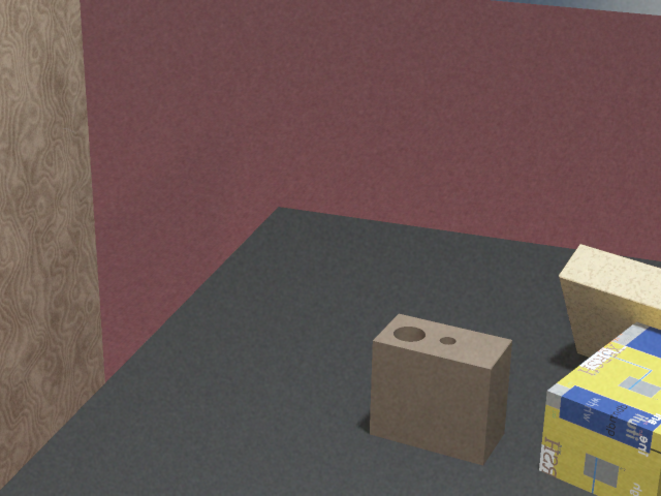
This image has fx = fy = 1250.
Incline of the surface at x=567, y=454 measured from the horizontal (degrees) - 90°
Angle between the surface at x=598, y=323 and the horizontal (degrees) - 62°
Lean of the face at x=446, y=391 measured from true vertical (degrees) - 0°
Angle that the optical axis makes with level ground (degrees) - 24°
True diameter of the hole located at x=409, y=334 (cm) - 2 cm
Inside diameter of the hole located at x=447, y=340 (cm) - 1 cm
